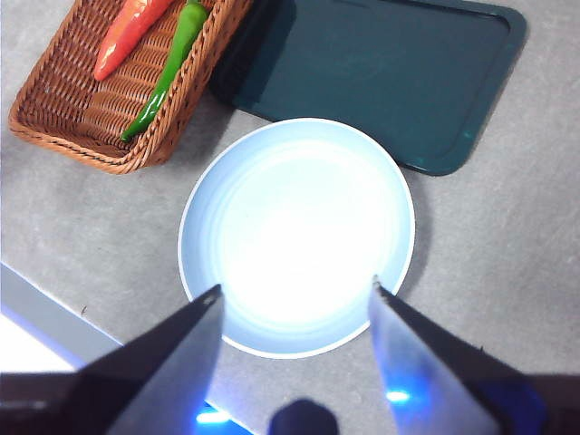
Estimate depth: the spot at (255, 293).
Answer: Around 34.5 cm.
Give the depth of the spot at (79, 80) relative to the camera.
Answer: Estimated at 45.6 cm.
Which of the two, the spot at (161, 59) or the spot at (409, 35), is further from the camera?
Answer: The spot at (161, 59) sits farther back.
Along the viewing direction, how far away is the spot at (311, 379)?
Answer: Maybe 31.1 cm.
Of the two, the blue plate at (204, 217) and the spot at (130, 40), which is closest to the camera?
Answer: The blue plate at (204, 217).
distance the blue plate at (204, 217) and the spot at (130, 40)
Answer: Around 22.8 cm.
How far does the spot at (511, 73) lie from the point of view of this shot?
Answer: That's 33.4 cm.
